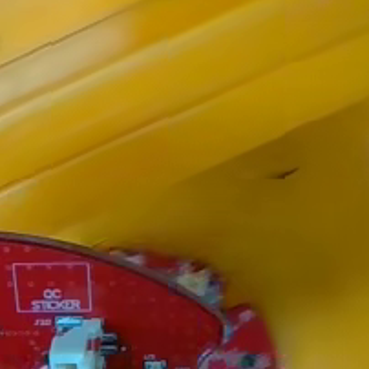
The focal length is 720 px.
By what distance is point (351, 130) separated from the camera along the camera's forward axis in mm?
230

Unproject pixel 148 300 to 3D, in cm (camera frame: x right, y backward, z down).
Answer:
(-0.5, -9.6, 1.5)

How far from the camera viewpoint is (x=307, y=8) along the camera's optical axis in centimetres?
15.2

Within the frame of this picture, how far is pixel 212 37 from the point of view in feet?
0.50

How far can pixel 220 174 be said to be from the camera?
9.16 inches

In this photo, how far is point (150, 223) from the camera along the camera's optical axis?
23.7 centimetres

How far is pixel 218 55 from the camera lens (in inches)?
6.09

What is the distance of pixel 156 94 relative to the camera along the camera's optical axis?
0.16 m

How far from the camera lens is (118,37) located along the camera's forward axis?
0.626ft

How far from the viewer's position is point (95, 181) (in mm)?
163

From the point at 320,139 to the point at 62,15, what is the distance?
0.09m

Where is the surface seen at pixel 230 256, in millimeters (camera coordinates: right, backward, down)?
(16, -242, 24)

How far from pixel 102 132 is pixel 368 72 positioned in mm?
60

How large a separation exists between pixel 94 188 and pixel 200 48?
0.130 ft

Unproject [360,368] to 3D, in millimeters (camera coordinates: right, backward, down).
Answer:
(64, -259, 67)

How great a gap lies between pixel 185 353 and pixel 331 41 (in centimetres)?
8.4
